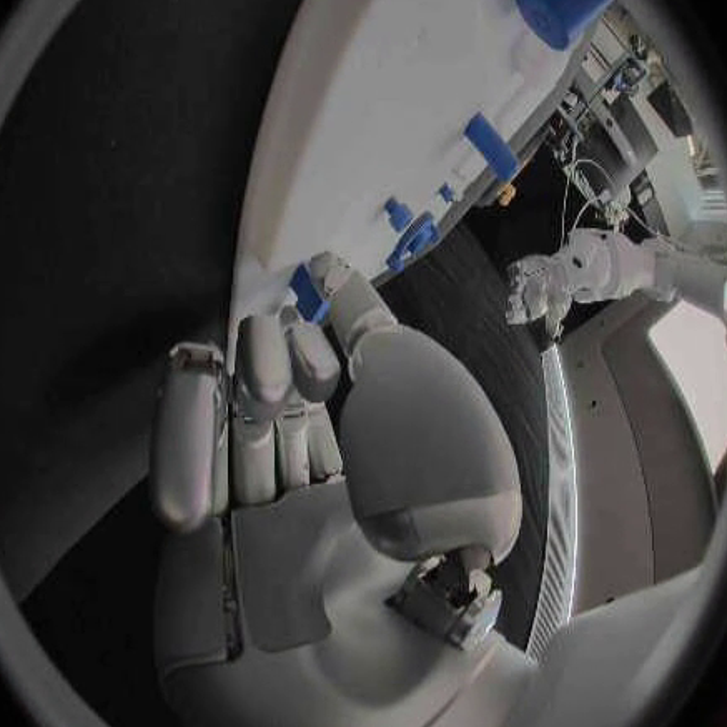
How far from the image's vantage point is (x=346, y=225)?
10.4 cm

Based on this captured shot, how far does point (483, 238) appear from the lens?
2.332 metres

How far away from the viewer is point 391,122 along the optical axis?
0.055 m

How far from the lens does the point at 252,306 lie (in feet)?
0.370

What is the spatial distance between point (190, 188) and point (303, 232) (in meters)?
0.041

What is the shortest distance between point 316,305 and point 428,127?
0.091 meters

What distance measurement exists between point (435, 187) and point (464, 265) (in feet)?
5.692

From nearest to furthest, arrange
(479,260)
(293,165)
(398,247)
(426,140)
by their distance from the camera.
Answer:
(293,165)
(426,140)
(398,247)
(479,260)

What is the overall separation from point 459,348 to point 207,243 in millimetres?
1217

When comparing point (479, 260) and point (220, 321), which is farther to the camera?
point (479, 260)

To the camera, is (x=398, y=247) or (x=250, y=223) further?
(x=398, y=247)

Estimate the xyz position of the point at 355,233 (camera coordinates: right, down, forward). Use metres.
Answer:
(-0.004, -0.062, 0.124)

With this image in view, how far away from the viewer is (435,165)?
12.6 centimetres

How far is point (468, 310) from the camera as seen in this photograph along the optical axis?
136.8 cm

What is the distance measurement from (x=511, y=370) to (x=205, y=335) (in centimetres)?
177.2

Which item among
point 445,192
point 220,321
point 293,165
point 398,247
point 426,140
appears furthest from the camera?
point 398,247

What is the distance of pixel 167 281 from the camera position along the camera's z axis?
0.059m

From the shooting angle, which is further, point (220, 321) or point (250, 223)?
point (220, 321)

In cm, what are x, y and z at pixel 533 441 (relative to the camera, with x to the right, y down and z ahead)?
(118.7, 44.4, 127.8)

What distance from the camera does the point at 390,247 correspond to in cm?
24.7

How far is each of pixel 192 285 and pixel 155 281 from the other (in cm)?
1.8

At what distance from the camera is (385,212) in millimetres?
133

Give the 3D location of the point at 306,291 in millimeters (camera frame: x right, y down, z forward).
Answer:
(-32, -33, 122)
